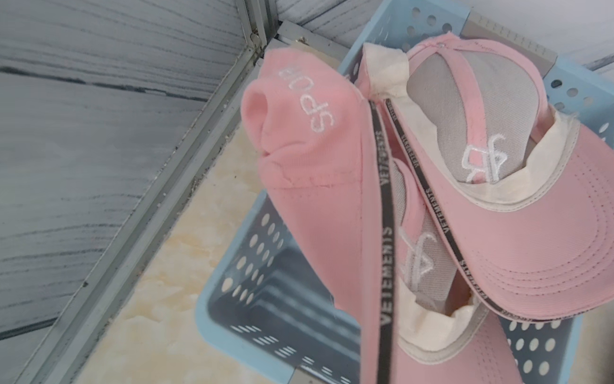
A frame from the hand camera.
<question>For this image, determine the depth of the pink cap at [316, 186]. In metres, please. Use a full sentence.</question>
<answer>In camera coordinates, the pink cap at [316, 186] has a depth of 0.145 metres.</answer>
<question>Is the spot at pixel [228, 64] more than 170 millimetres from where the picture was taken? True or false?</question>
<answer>True.</answer>
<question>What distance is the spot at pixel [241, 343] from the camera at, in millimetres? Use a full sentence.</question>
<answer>The spot at pixel [241, 343] appears at a camera distance of 179 millimetres.</answer>
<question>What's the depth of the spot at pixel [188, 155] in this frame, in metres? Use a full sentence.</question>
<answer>The z-distance from the camera to the spot at pixel [188, 155] is 0.356 metres.</answer>
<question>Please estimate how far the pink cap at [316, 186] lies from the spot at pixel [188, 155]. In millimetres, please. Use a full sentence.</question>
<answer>The straight-line distance between the pink cap at [316, 186] and the spot at pixel [188, 155] is 246 millimetres.</answer>
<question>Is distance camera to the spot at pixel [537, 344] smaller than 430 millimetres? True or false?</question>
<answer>True.</answer>
